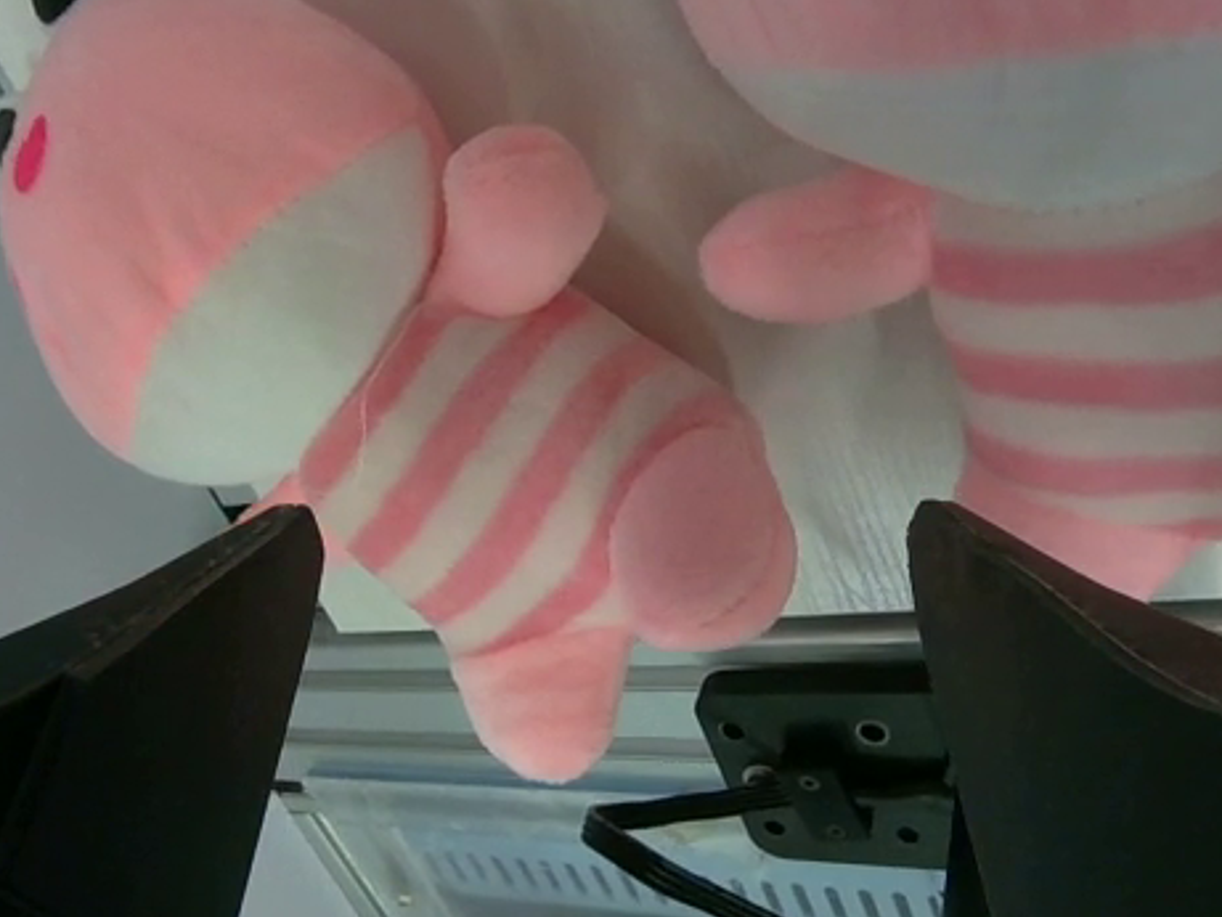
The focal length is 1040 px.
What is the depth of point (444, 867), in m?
0.405
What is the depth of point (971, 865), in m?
0.229
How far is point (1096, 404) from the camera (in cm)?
14.6
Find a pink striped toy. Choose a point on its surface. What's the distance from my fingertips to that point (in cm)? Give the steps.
Where the fingertips would meet: pixel (611, 532), depth ≈ 14.9 cm
Pink striped toy: pixel (277, 290), depth ≈ 17.9 cm
Ahead = object depth − fingertip depth = 17.9 − 14.9 = 3.0 cm
Right of the fingertips ≈ -5.8 cm
Down from the fingertips ≈ -3.8 cm
Straight-line distance = √(ahead² + right² + down²) = √(3.0² + (-5.8)² + (-3.8)²) = 7.6 cm
